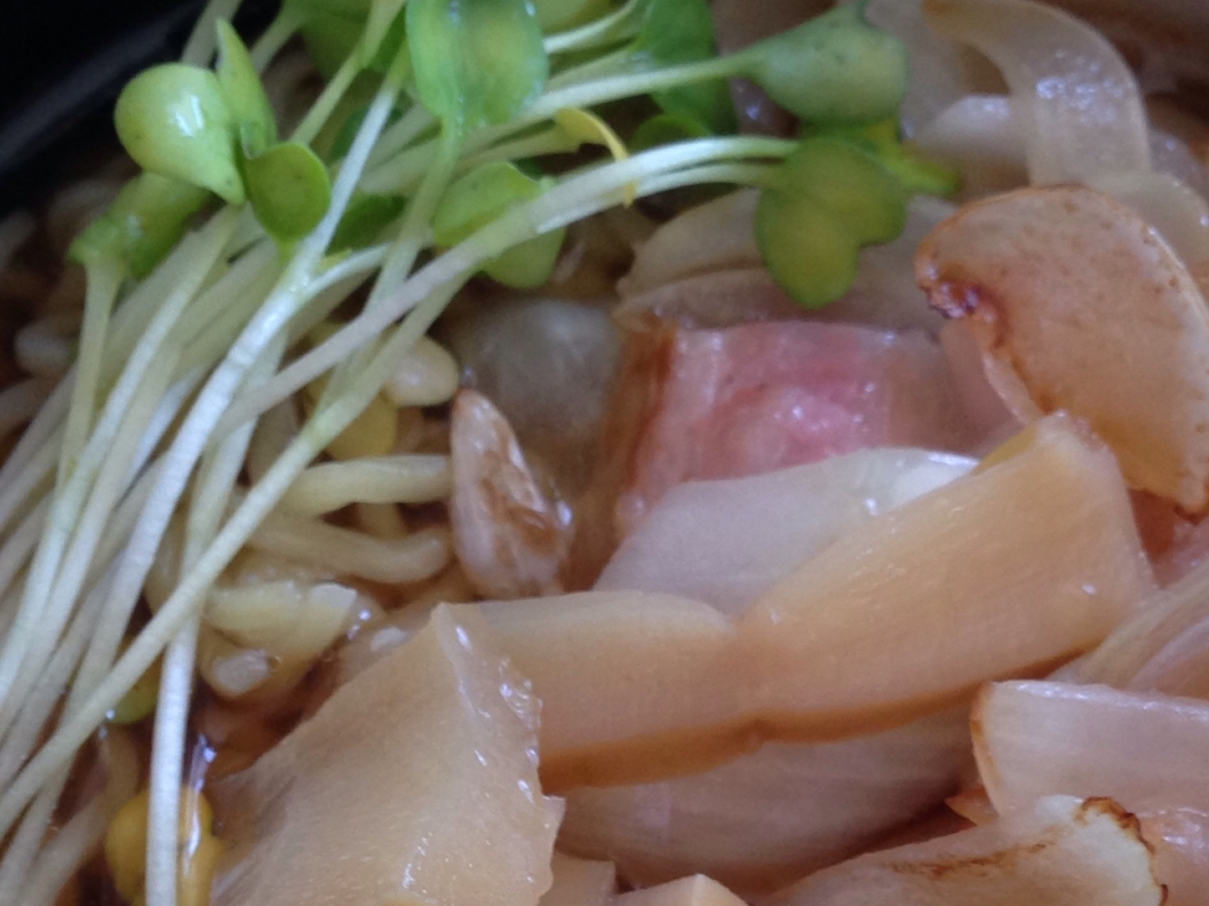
What distance separates the bacon piece from the camera (millimetres)? Format: JSON
Answer:
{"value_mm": 223}
depth of the noodle soup
Use millimetres. Format: JSON
Answer:
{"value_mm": 209}
Estimate the real-world distance between the point at (1148, 466) and the point at (904, 331). Use millimetres. Format: JSON
Answer:
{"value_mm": 24}
Say how far the bacon piece at pixel (792, 403) is from the point at (1098, 291). Use millimetres. Format: JSON
Answer:
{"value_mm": 23}
Give me the range from the camera to the point at (580, 770). Use millimetres. Format: JSON
Answer:
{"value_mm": 208}
